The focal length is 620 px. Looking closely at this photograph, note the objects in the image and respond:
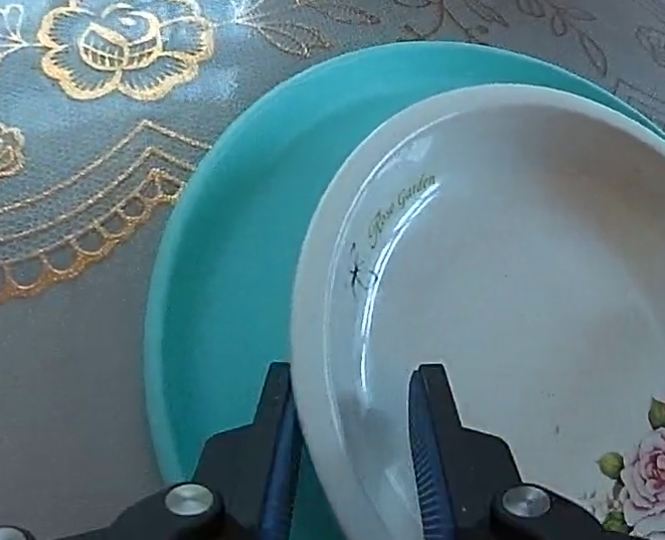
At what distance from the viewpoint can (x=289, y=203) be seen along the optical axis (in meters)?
0.150

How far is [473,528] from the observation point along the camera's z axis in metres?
0.075

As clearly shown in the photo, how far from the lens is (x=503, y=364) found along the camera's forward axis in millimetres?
149

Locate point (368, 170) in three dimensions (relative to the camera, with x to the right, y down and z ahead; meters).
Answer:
(0.008, -0.021, 0.132)

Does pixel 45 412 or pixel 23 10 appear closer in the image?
pixel 45 412

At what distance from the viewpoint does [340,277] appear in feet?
0.401

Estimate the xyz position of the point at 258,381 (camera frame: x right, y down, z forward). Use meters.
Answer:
(-0.016, 0.024, 0.132)

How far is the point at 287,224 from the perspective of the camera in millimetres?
148

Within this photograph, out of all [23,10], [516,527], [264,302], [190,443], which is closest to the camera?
[516,527]

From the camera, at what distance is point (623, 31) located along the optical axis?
9.97 inches

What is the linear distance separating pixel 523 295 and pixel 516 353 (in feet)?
0.053

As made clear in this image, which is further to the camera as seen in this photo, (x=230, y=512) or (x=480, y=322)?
(x=480, y=322)

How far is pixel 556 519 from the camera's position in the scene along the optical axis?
0.244 ft

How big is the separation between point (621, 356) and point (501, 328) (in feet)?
0.133

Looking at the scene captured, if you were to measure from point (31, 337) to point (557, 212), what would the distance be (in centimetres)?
14.2

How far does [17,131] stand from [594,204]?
167mm

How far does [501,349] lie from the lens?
0.492 feet

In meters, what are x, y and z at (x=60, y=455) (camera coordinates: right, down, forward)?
(-0.059, 0.041, 0.122)

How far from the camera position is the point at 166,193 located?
0.157 meters

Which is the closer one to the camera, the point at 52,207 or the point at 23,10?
the point at 52,207

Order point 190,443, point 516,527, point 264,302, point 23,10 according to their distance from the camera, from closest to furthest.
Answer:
point 516,527, point 190,443, point 264,302, point 23,10

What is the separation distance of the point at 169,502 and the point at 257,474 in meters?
0.014

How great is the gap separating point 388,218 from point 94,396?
7.8 centimetres
